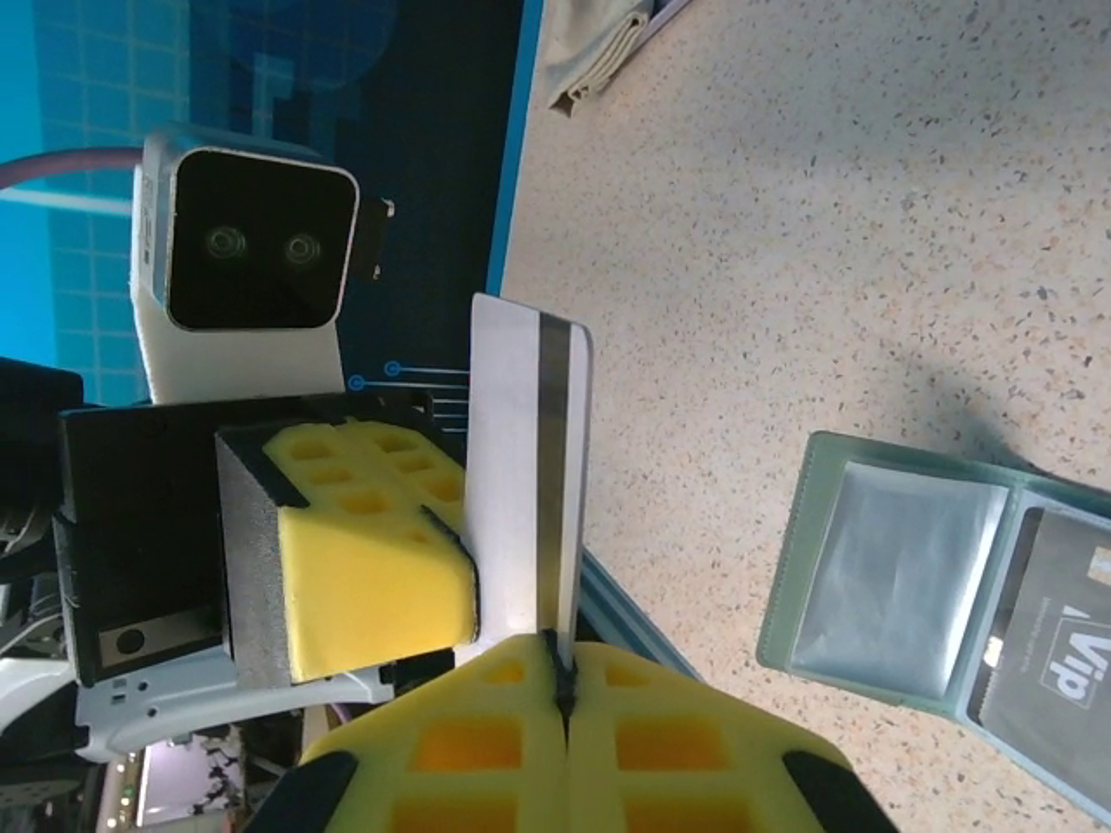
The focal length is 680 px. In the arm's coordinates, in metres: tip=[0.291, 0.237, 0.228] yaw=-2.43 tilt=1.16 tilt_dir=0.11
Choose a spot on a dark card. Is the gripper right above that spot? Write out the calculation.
Dark card: pixel (1059, 653)
Spot straight below the gripper: right of the image
Gap right in the image ~ -0.046 m
Gap up in the image ~ -0.033 m
Image right, in the arm's axes = (cos(yaw), sin(yaw)) = (cos(-2.43), sin(-2.43)) = (-0.757, -0.653)
Image up, in the arm's axes = (-sin(yaw), cos(yaw)) = (0.653, -0.757)
Move = gap right * image right + gap up * image up = -0.046 * (-0.757, -0.653) + (-0.033) * (0.653, -0.757) = (0.013, 0.055) m
Goal = tip + move = (0.291, 0.237) + (0.013, 0.055) = (0.304, 0.292) m
Length of the move = sqrt(0.013**2 + 0.055**2) = 0.057 m
Lined up (within 0.02 m)? 0.057 >= 0.02, so no
